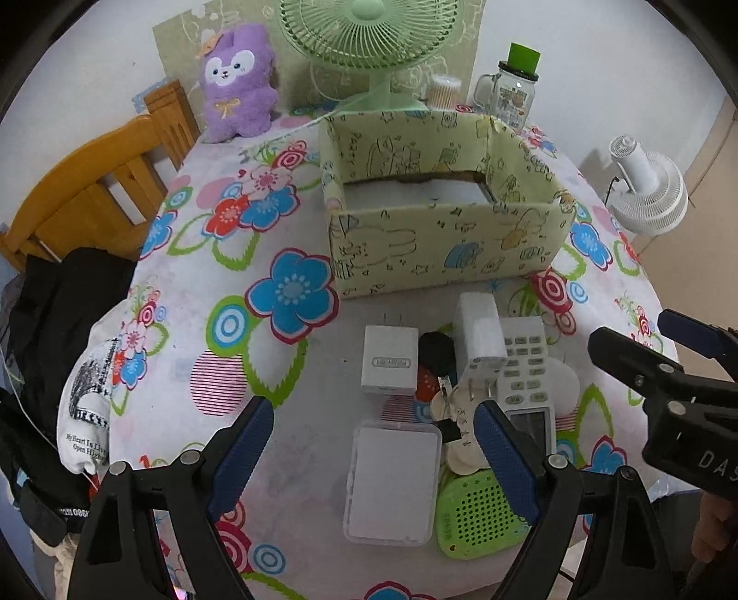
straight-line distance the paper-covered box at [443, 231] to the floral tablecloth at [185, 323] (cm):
24
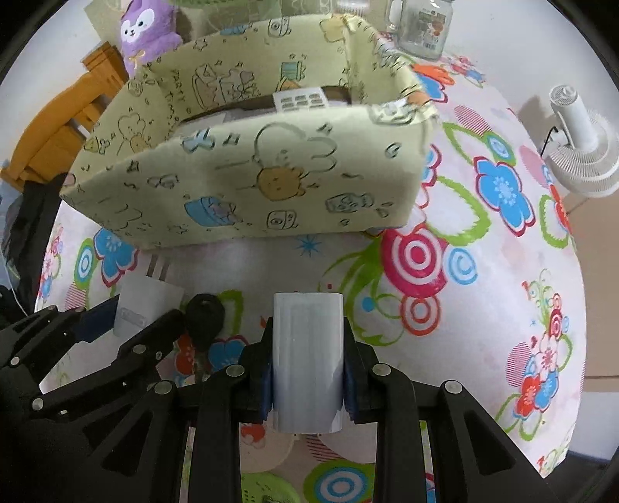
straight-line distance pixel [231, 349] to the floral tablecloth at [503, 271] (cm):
21
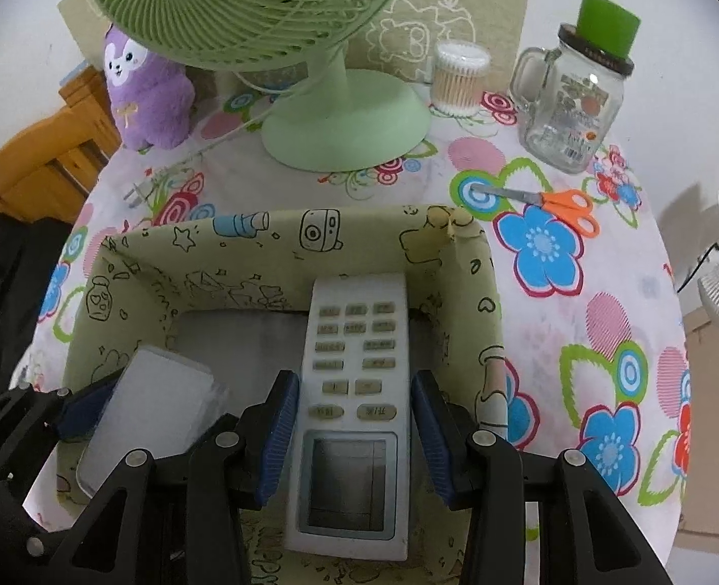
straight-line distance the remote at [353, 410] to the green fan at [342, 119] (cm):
25
